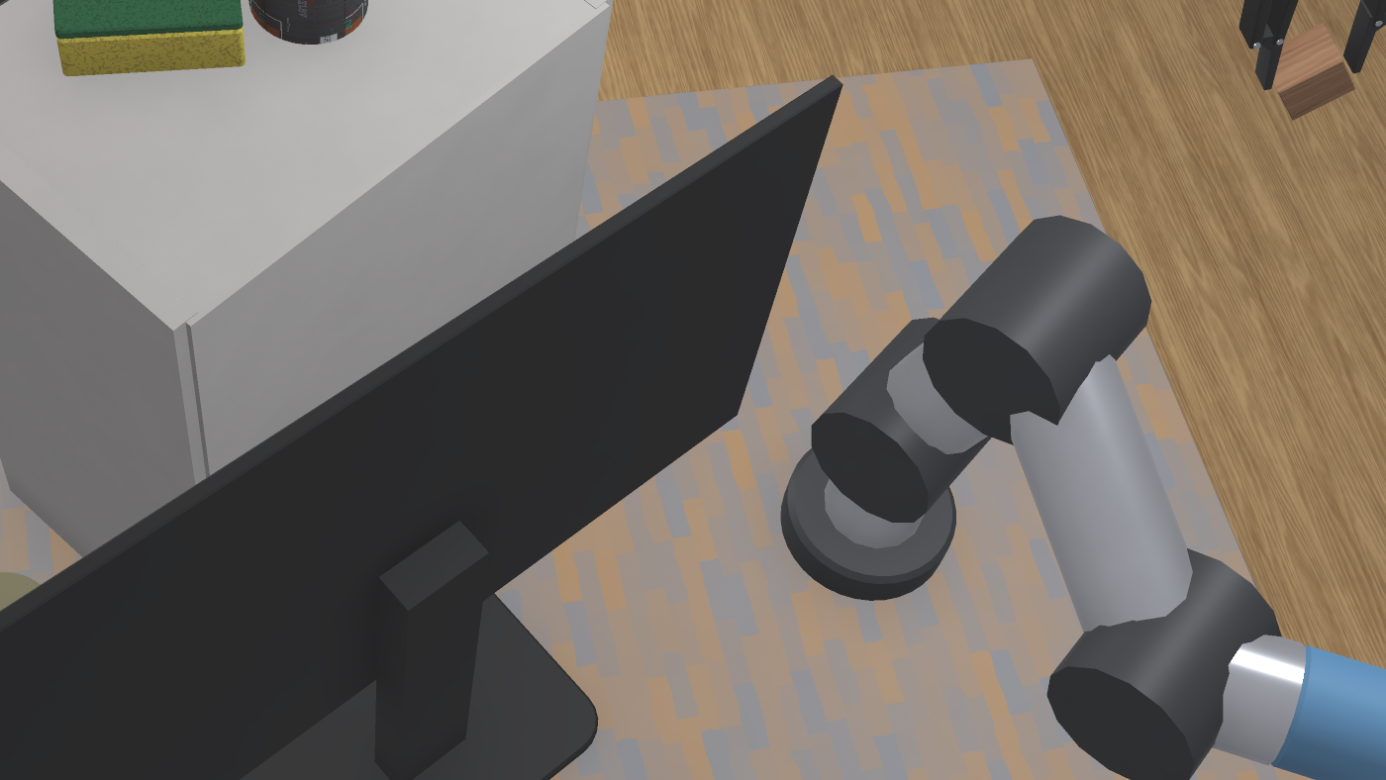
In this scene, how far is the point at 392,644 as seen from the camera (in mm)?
1091

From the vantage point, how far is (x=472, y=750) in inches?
50.46

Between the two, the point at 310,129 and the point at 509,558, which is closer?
the point at 310,129

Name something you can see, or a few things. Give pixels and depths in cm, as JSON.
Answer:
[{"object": "monitor", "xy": [405, 513], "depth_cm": 100.8}]

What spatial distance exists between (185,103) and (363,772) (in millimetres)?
475

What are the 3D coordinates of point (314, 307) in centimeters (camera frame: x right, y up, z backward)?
(-19.7, 4.3, -102.3)

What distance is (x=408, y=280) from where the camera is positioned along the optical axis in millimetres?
1097

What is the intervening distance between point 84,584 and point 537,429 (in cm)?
29.9

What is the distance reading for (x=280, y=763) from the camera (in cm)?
125.9

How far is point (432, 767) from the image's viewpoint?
1272 millimetres

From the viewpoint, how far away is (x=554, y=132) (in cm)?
112.7

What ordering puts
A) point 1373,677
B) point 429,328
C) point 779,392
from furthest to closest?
point 779,392 → point 429,328 → point 1373,677

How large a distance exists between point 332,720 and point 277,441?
46.8 centimetres

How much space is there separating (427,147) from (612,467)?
0.264m

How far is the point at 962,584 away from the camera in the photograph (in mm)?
1411

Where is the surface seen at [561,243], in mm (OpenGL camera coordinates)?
(-83, 93, -1249)

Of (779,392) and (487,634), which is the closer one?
(487,634)

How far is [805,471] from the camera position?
4.594 feet
